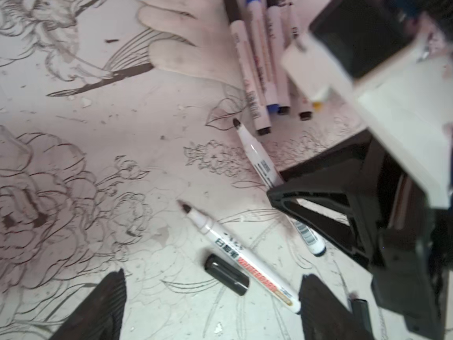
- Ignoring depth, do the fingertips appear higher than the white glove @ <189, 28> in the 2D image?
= no
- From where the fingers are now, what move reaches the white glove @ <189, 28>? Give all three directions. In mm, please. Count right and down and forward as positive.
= (-22, -63, 184)
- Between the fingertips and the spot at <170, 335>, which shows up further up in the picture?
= the fingertips
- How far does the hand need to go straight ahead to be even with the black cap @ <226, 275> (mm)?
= 68
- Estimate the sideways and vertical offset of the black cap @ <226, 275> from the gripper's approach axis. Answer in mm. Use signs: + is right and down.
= (9, 82)
